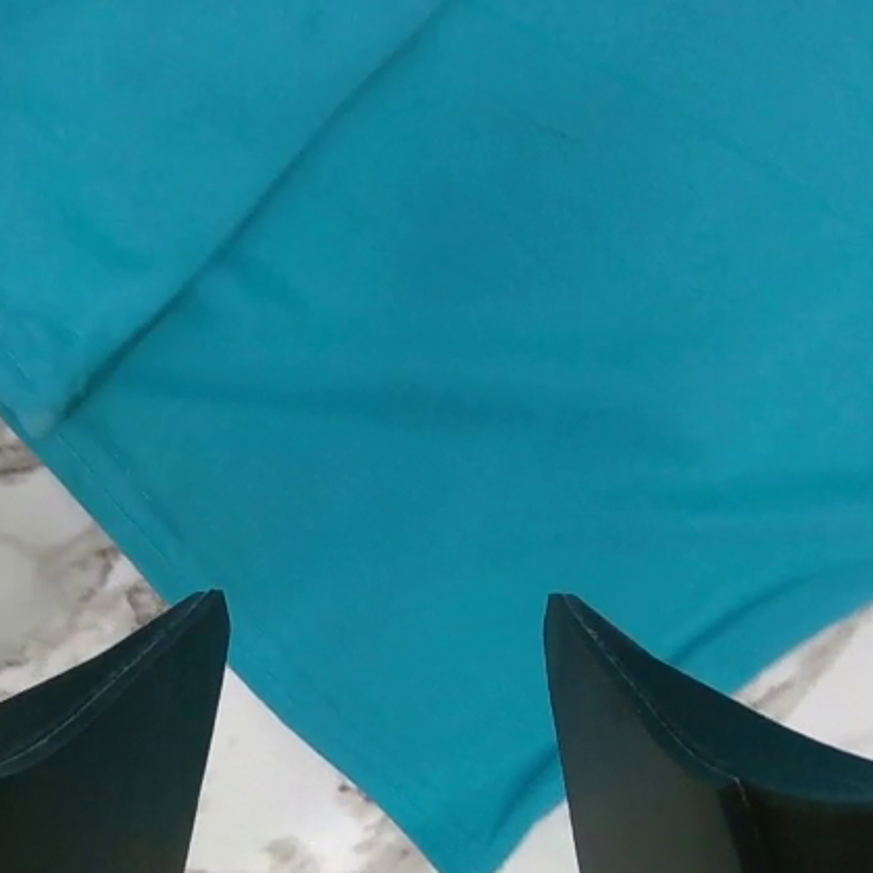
[request] What's the remaining forward stroke to the fabric at <411, 317>?
[reply] 9.9 centimeters
[request] Where does the fabric at <411, 317> sit laterally compared with the fingertips?
[reply] Right by 0.4 centimeters
